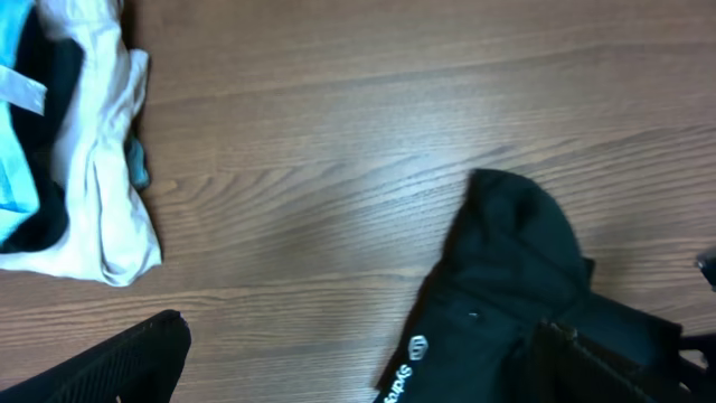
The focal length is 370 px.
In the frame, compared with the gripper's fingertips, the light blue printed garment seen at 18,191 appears higher.
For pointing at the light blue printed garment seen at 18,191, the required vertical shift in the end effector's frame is down.
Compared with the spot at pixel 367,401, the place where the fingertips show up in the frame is higher.
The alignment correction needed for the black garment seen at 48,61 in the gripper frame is 28 centimetres to the left and 4 centimetres up.
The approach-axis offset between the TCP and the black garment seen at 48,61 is 27 centimetres.
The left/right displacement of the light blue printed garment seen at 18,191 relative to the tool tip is 27 centimetres to the left.
